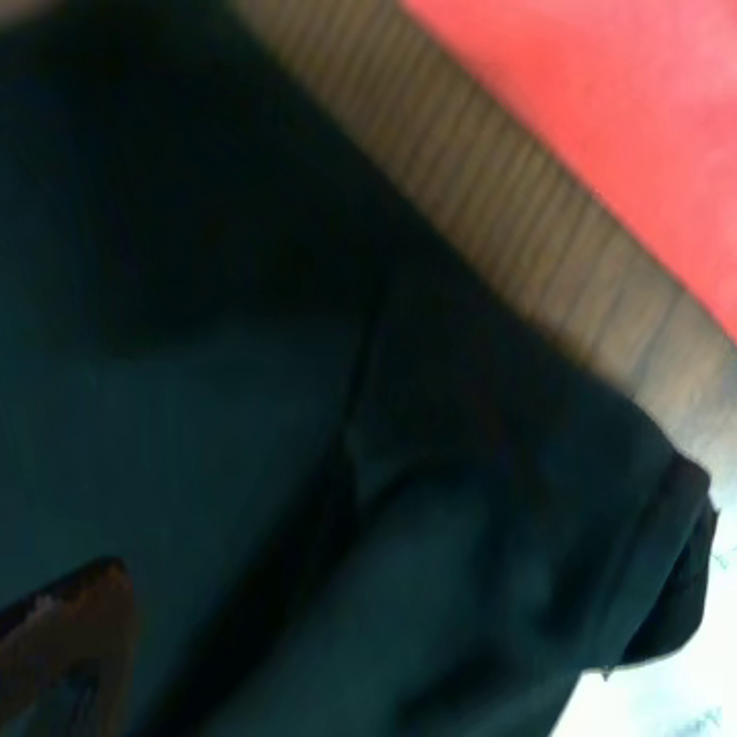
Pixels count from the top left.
<question>Given the gripper's current pointing direction, how far ahead of the fingertips is the fabric at pixel (166,361) in centimeters?</question>
<answer>about 8.7 cm</answer>
<question>Which side would I find the fabric at pixel (166,361) on relative to my fingers, left or right?</question>
<answer>left</answer>
